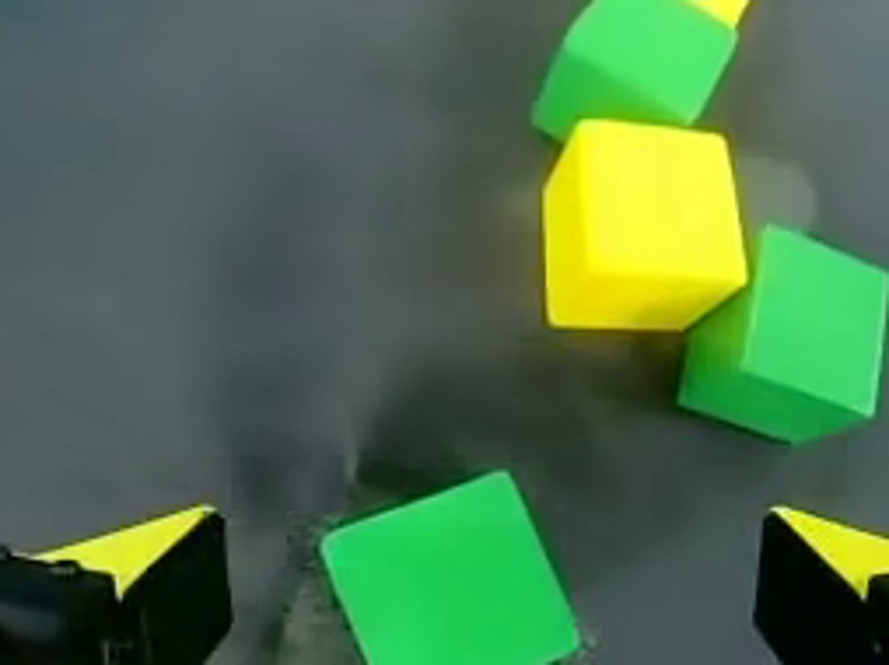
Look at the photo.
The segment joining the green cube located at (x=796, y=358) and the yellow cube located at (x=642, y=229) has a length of 3.4 centimeters.
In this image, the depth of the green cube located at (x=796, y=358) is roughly 11.8 centimeters.
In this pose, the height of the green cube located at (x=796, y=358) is 2.9 centimeters.
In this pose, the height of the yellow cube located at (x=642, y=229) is 2.9 centimeters.
